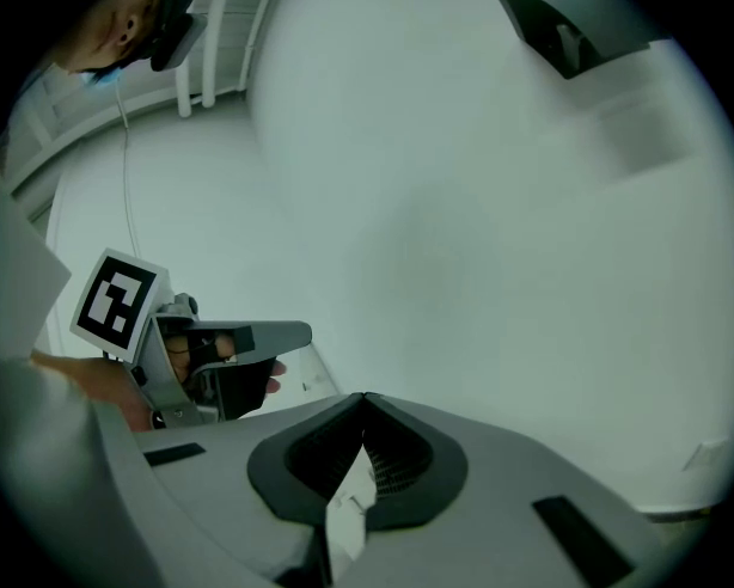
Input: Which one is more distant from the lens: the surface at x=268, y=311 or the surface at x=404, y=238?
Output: the surface at x=268, y=311
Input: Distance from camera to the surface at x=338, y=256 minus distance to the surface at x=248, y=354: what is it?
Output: ~0.533 m
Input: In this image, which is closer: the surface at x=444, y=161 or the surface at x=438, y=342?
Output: the surface at x=444, y=161
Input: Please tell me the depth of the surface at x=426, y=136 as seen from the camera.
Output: ~0.260 m
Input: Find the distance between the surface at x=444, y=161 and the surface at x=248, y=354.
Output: ~0.384 m
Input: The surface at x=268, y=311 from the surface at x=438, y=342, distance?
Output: ~0.751 m
